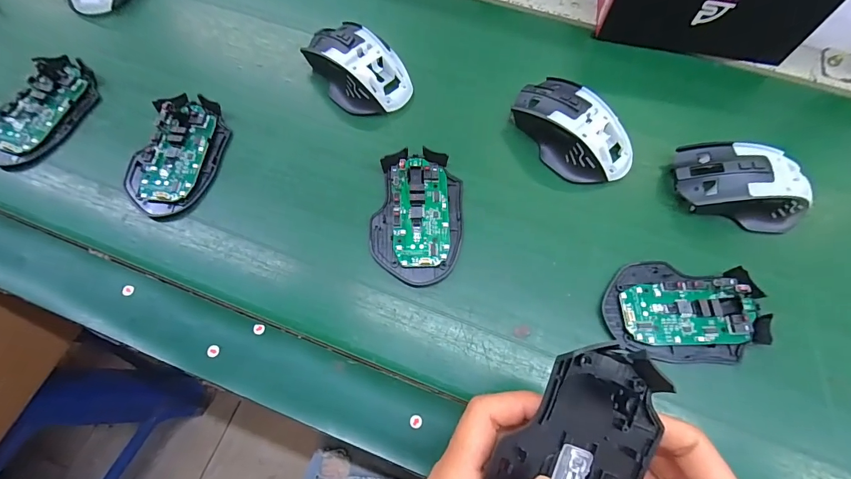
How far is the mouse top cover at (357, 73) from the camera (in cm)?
37.0
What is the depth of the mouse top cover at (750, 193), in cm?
32.3
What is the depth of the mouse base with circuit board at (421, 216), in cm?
32.0
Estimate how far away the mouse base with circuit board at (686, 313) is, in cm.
29.1
